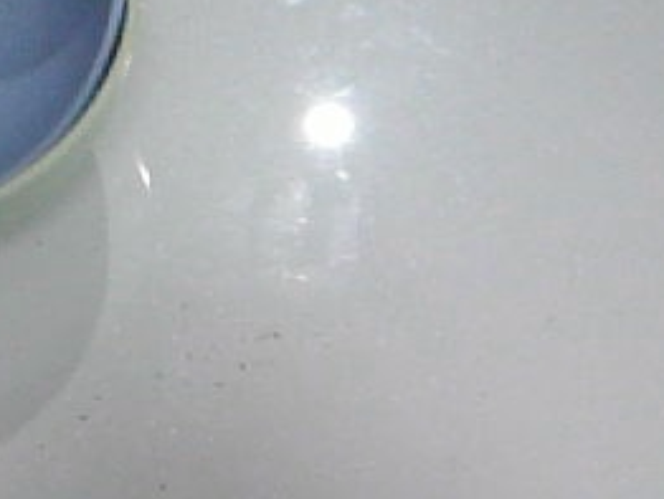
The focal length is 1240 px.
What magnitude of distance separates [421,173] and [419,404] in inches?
2.81

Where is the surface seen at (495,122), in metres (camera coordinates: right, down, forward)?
(0.048, -0.037, 0.382)

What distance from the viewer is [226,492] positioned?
1.056 feet

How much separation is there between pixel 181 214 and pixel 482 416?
0.102 metres

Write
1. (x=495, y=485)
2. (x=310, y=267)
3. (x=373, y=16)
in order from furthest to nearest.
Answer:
(x=373, y=16) → (x=310, y=267) → (x=495, y=485)

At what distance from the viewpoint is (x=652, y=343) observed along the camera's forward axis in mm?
356

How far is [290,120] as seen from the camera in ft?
1.229

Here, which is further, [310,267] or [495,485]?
[310,267]

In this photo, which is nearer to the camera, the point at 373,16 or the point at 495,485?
the point at 495,485

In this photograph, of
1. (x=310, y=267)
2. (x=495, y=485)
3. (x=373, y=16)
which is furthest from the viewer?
(x=373, y=16)

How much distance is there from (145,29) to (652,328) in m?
0.172

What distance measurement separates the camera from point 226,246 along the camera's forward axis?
353mm

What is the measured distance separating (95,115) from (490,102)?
0.133m

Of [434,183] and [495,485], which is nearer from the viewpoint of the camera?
[495,485]

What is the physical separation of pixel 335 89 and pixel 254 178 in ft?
0.129

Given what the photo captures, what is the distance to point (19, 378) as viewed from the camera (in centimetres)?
32.9

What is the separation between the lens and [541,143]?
38.1cm

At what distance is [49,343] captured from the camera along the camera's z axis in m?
0.334

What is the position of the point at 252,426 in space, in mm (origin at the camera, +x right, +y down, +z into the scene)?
(-21, 47, 331)

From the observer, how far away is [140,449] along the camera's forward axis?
324 mm

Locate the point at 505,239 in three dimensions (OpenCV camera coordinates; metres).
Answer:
(0.049, -0.003, 0.365)

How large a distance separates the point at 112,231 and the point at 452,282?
97 mm

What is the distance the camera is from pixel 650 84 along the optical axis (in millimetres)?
395
